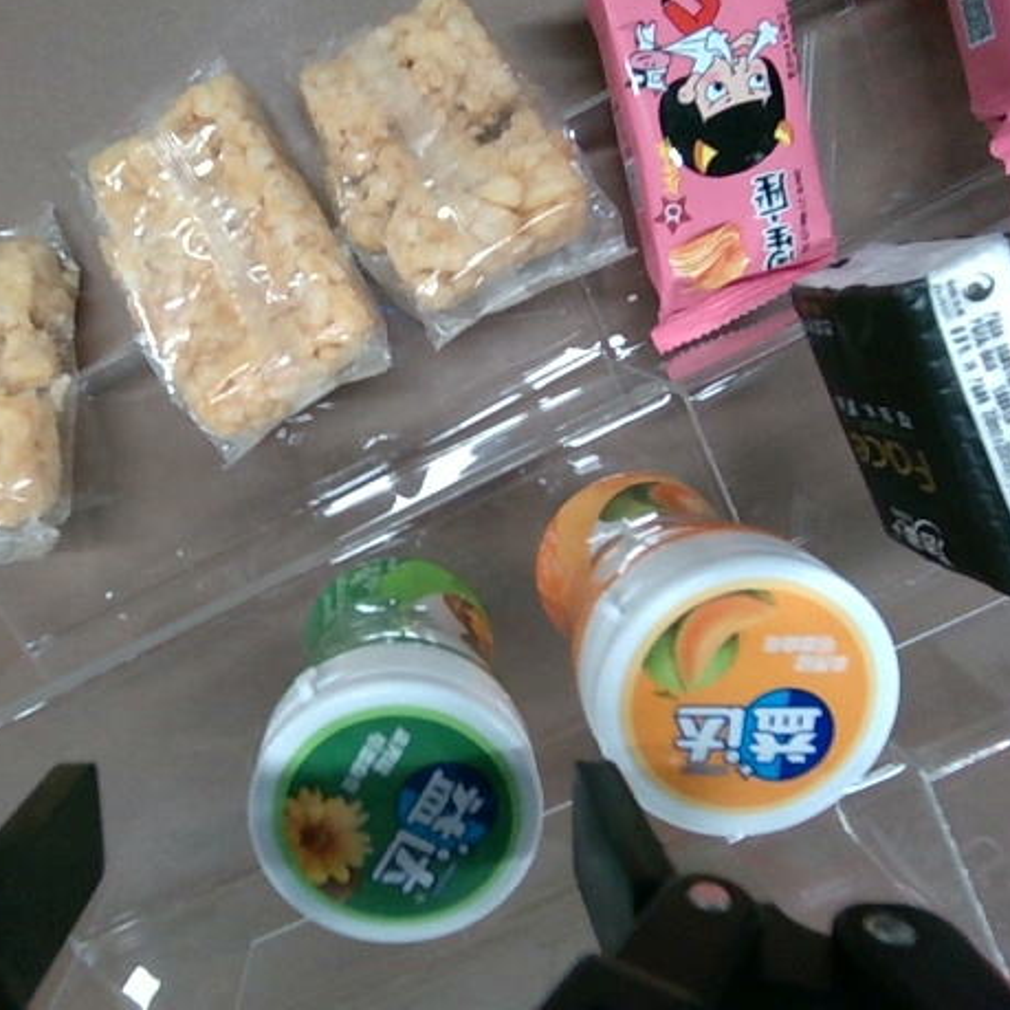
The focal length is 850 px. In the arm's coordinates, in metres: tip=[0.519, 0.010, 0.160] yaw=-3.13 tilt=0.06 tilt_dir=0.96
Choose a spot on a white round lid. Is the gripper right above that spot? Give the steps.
White round lid: at (392, 806)
Where the gripper would land: (343, 774)
Error right in the image ~ 0.009 m
Error up in the image ~ -0.005 m
Image right, in the arm's axes = (cos(yaw), sin(yaw)) = (cos(-3.13), sin(-3.13)) = (-1.000, -0.012)
Image up, in the arm's axes = (-sin(yaw), cos(yaw)) = (0.012, -1.000)
Move = error right * image right + error up * image up = 0.009 * (-1.000, -0.012) + (-0.005) * (0.012, -1.000) = (-0.009, 0.005) m
New position = tip + move = (0.519, 0.010) + (-0.009, 0.005) = (0.510, 0.015) m
Distance to move = sqrt((-0.009)**2 + 0.005**2) = 0.010 m
Lined up (within 0.02 m)? 0.010 < 0.02, so yes
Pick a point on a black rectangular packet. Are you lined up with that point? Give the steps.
Black rectangular packet: at (964, 416)
Where the gripper would land: (343, 774)
Error right in the image ~ 0.124 m
Error up in the image ~ 0.061 m
Image right, in the arm's axes = (cos(yaw), sin(yaw)) = (cos(-3.13), sin(-3.13)) = (-1.000, -0.012)
Image up, in the arm's axes = (-sin(yaw), cos(yaw)) = (0.012, -1.000)
Move = error right * image right + error up * image up = 0.124 * (-1.000, -0.012) + 0.061 * (0.012, -1.000) = (-0.123, -0.062) m
New position = tip + move = (0.519, 0.010) + (-0.123, -0.062) = (0.396, -0.052) m
Distance to move = sqrt((-0.123)**2 + (-0.062)**2) = 0.138 m
Lined up (within 0.02 m)? 0.138 >= 0.02, so no
